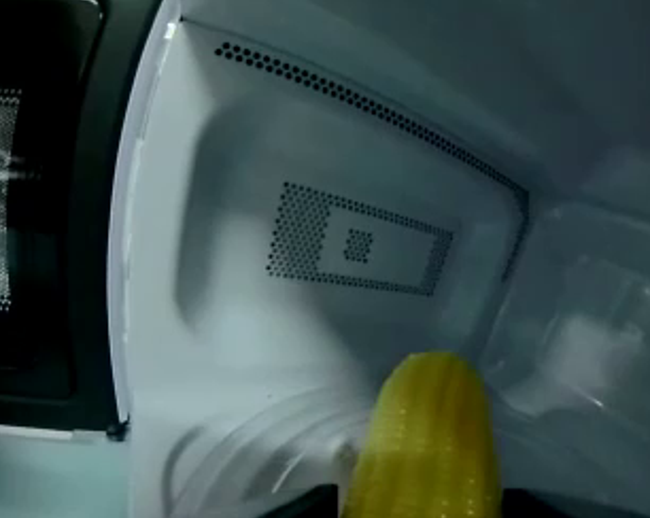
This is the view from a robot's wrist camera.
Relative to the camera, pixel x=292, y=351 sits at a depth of 19.4 centimeters.
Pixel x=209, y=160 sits 14.7 centimeters from the camera.
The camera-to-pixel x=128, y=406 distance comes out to 15.8 centimeters.
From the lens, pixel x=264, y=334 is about 18.6 centimeters away.
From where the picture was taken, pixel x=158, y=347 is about 15.3 centimeters away.
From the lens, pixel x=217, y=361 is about 17.1 centimeters away.
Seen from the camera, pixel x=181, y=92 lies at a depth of 12.9 centimeters.
